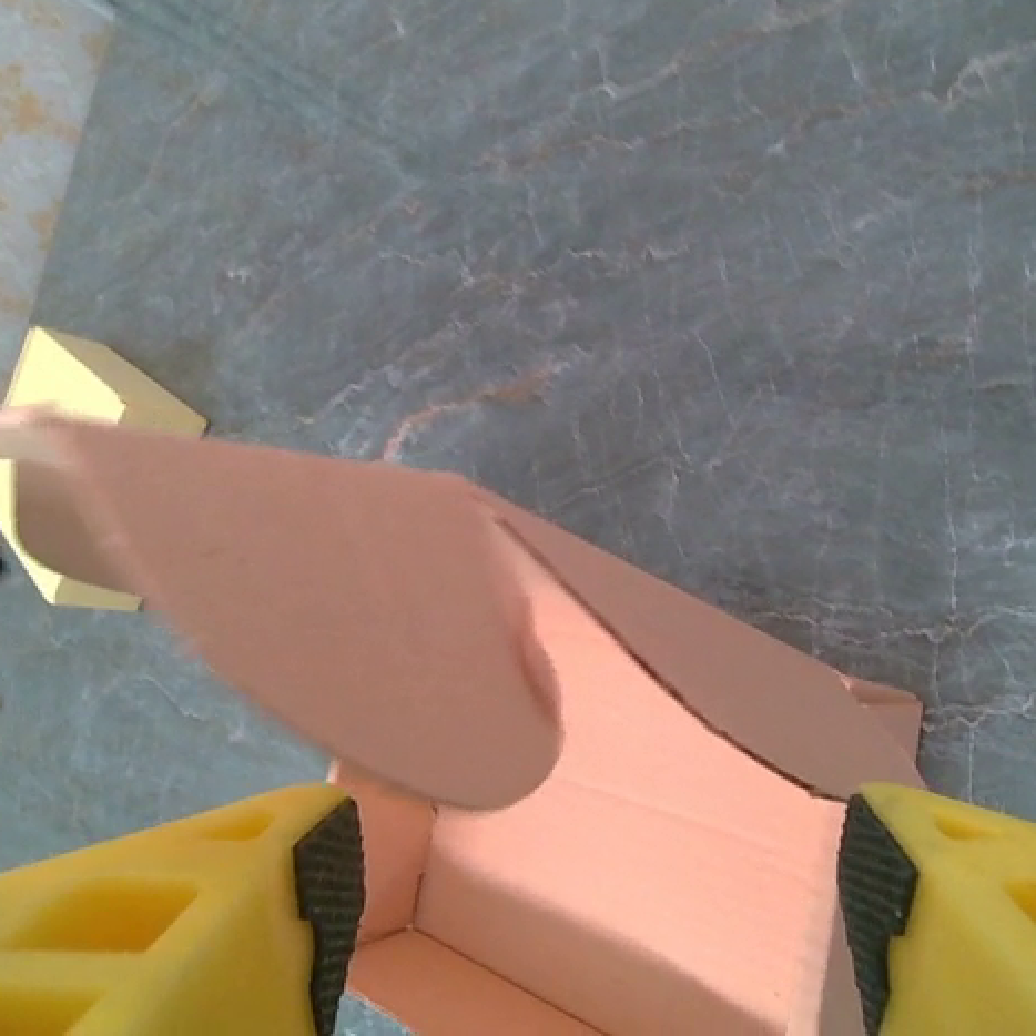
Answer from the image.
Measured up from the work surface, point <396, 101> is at 0.0cm.
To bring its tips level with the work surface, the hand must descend 12.1cm.
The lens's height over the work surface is 19.9cm.
